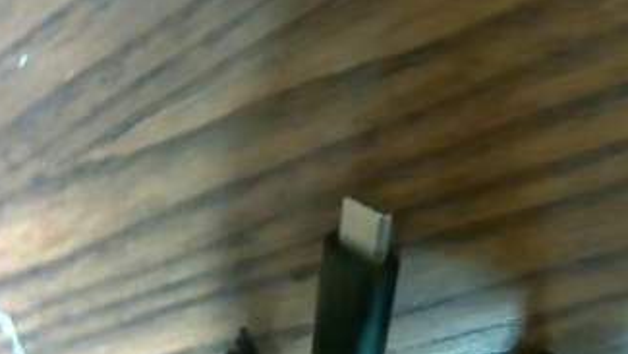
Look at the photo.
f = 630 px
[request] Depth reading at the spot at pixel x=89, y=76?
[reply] About 9.4 centimetres.
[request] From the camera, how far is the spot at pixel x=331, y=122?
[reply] I'd say 8.6 centimetres.
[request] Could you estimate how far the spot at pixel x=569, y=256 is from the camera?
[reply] I'd say 8.4 centimetres.
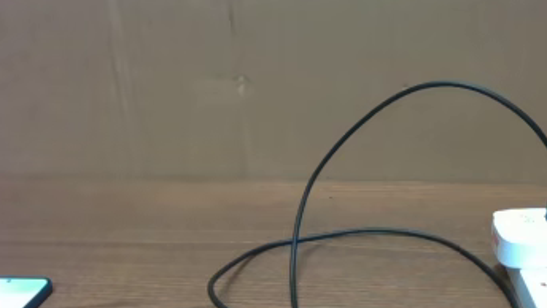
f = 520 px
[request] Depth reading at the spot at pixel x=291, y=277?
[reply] About 42.7 centimetres.
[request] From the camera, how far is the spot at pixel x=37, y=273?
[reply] I'd say 49.3 centimetres.
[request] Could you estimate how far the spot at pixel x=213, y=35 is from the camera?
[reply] I'd say 60.5 centimetres.
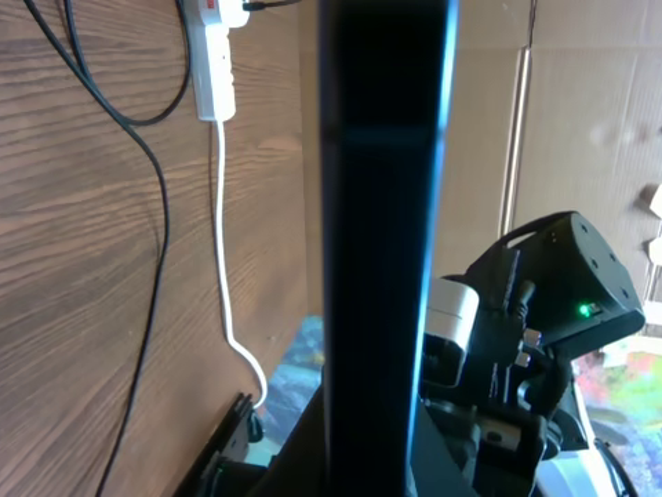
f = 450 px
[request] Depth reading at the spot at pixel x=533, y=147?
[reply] About 86.7 centimetres.
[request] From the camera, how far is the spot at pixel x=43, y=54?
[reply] I'd say 32.1 centimetres.
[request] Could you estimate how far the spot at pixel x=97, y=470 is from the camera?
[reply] I'd say 39.8 centimetres.
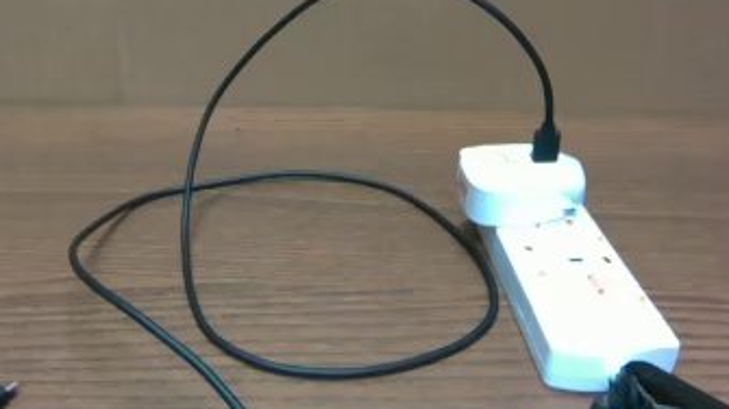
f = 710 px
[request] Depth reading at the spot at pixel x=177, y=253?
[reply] About 42.7 centimetres.
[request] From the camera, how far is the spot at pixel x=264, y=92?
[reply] I'd say 61.5 centimetres.
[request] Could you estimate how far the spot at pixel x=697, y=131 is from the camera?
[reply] I'd say 60.6 centimetres.
